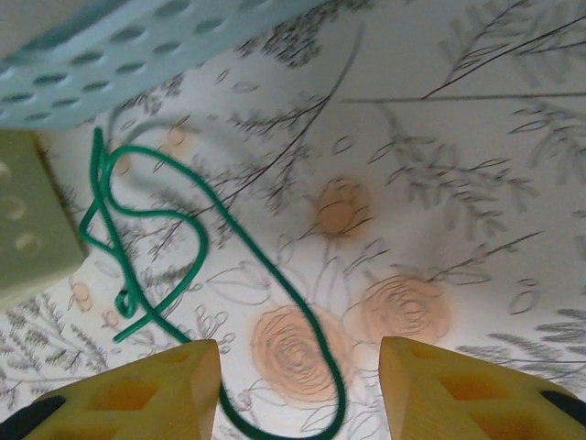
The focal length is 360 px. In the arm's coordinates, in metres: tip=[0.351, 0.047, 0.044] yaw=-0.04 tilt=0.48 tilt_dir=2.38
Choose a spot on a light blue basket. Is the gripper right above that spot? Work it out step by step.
Light blue basket: pixel (119, 48)
Where the gripper would land: (332, 311)
Offset right in the picture ≈ -0.045 m
Offset up in the picture ≈ 0.080 m
Picture right, in the arm's axes = (cos(yaw), sin(yaw)) = (cos(-0.04), sin(-0.04)) = (0.999, -0.040)
Picture up, in the arm's axes = (-sin(yaw), cos(yaw)) = (0.040, 0.999)
Move = offset right × picture right + offset up × picture up = -0.045 × (0.999, -0.040) + 0.080 × (0.040, 0.999) = (-0.042, 0.082) m
New position = tip + move = (0.351, 0.047) + (-0.042, 0.082) = (0.309, 0.129) m
Length of the move = √((-0.042)² + 0.082²) = 0.092 m
Lined up (within 0.02 m)? 0.092 ≥ 0.02, so no
